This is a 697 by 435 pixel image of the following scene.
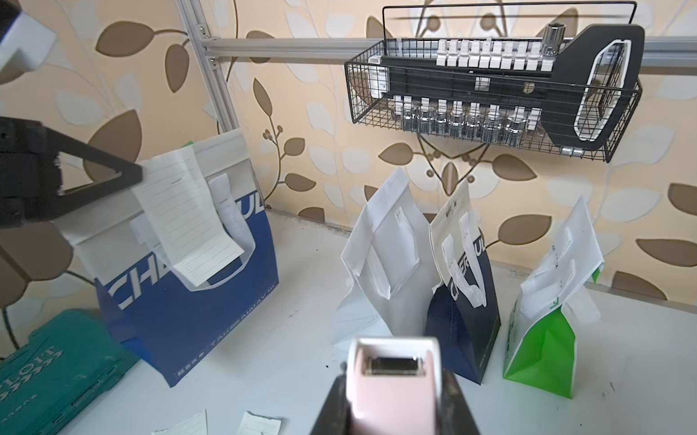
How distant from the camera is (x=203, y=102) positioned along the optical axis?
0.816 metres

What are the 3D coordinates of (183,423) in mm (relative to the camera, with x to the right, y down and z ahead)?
(-251, 297, 500)

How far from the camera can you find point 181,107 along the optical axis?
77.4 centimetres

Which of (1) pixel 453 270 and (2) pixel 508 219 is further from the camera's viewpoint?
(2) pixel 508 219

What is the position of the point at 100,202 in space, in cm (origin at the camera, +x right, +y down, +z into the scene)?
(-22.9, -1.3, 31.6)

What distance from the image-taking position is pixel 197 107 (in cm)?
80.8

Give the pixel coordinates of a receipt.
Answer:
(189, 219)

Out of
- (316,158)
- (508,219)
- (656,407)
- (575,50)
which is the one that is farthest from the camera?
(316,158)

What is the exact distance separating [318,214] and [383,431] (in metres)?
0.828

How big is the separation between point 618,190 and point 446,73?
38.8cm

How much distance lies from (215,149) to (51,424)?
471 millimetres

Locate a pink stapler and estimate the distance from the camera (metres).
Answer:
(388, 422), 0.071 metres

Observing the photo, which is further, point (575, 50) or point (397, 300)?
point (397, 300)

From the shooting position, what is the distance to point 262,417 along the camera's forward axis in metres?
0.484

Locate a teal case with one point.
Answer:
[21,391]

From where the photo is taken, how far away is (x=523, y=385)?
44.2 centimetres

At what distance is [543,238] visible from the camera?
1.932 feet

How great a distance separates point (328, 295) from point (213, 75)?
0.582 m

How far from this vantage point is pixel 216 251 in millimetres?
414

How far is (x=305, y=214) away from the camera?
3.013ft

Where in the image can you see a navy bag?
[194,317]
